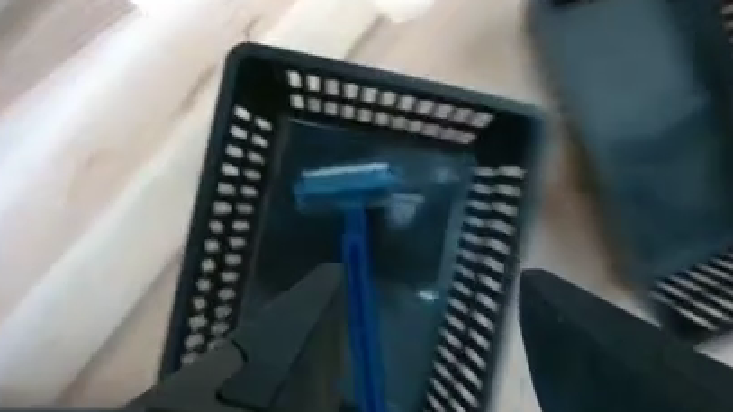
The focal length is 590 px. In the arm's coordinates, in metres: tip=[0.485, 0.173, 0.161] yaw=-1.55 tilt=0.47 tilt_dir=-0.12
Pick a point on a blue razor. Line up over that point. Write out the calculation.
Blue razor: at (361, 283)
Going straight down, the gripper lands at: (383, 272)
Gap right in the image: about -0.010 m
Gap up in the image: about -0.005 m
Image right, in the arm's axes = (cos(yaw), sin(yaw)) = (cos(-1.55), sin(-1.55)) = (0.021, -1.000)
Image up, in the arm's axes = (-sin(yaw), cos(yaw)) = (1.000, 0.021)
Move = gap right * image right + gap up * image up = -0.010 * (0.021, -1.000) + (-0.005) * (1.000, 0.021) = (-0.005, 0.010) m
Target = tip + move = (0.485, 0.173) + (-0.005, 0.010) = (0.480, 0.183) m
Distance to move = sqrt((-0.005)^2 + 0.010^2) = 0.011 m
Lined up before the move (within 0.02 m)? 0.011 < 0.02, so yes
